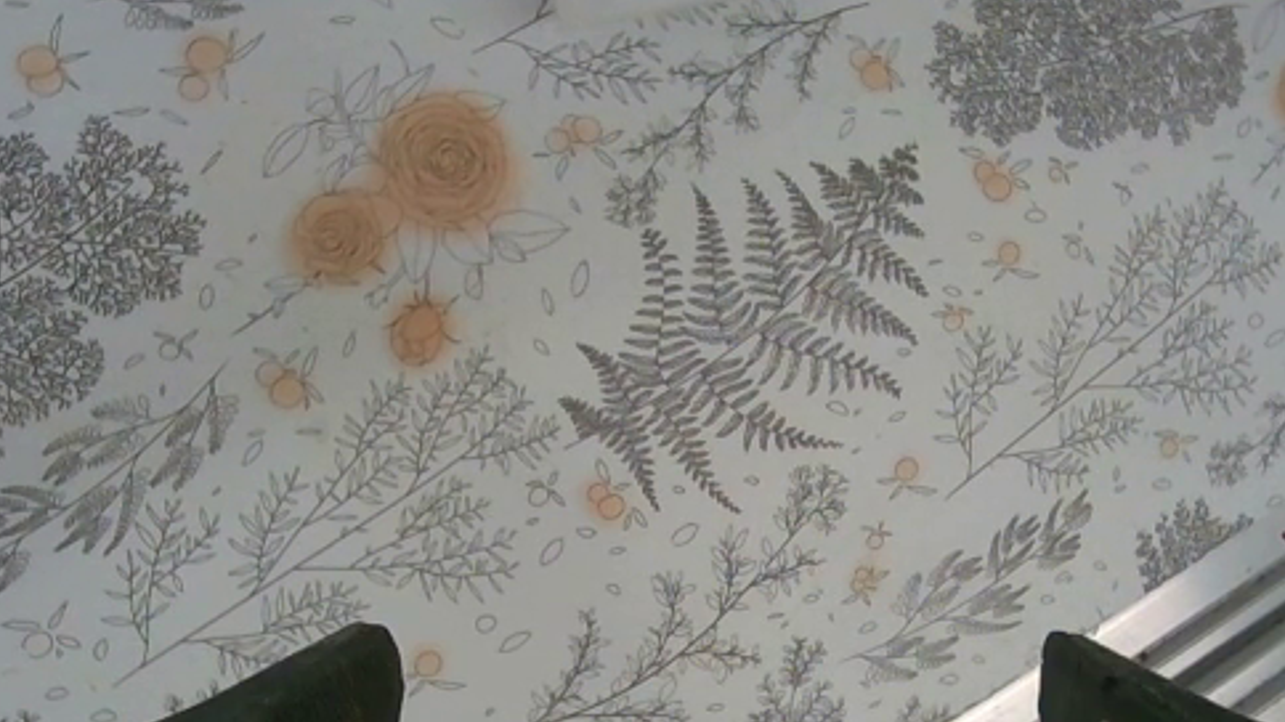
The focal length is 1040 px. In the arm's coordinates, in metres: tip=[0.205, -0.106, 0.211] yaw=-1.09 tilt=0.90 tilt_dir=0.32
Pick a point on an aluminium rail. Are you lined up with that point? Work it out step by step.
Aluminium rail: pixel (1249, 651)
Spot straight below the gripper: (597, 584)
Error right in the image ≈ 0.257 m
Error up in the image ≈ -0.029 m
Image right, in the arm's axes = (cos(yaw), sin(yaw)) = (cos(-1.09), sin(-1.09)) = (0.462, -0.887)
Image up, in the arm's axes = (-sin(yaw), cos(yaw)) = (0.887, 0.462)
Move = error right * image right + error up * image up = 0.257 * (0.462, -0.887) + (-0.029) * (0.887, 0.462) = (0.093, -0.241) m
Goal = tip + move = (0.205, -0.106) + (0.093, -0.241) = (0.298, -0.347) m
Distance to move = sqrt(0.093^2 + (-0.241)^2) = 0.258 m
Lined up (within 0.02 m)? 0.258 >= 0.02, so no
